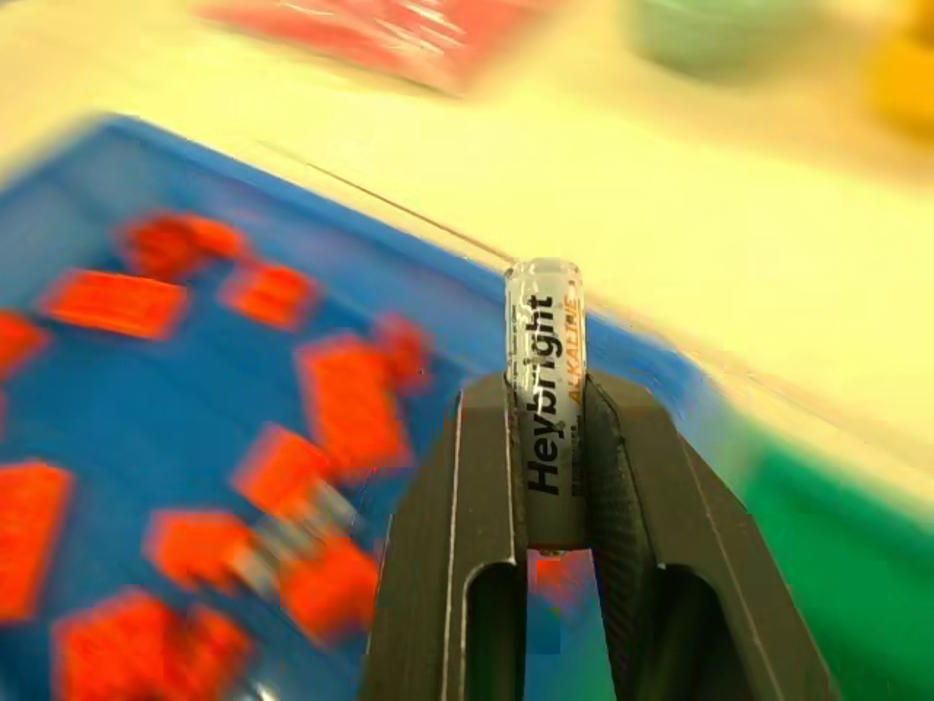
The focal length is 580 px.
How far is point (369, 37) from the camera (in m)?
0.412
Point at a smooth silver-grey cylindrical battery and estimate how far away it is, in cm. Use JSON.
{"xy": [546, 335], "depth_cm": 9.0}
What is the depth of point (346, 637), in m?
0.196
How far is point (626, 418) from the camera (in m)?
0.074
